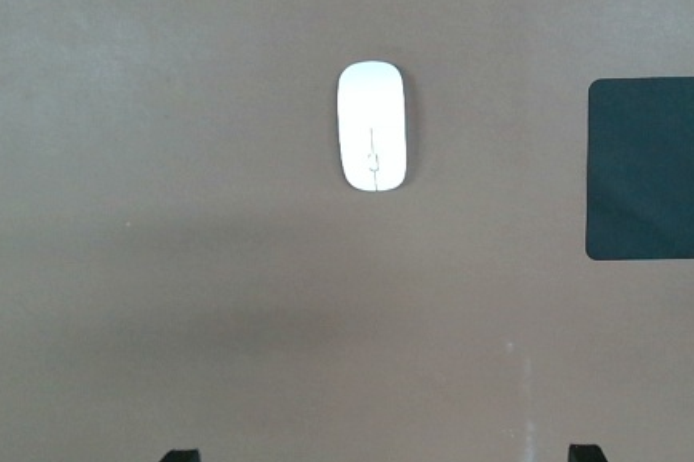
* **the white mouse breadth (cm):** 5.7
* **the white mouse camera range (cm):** 53.4
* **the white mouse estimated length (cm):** 11.2
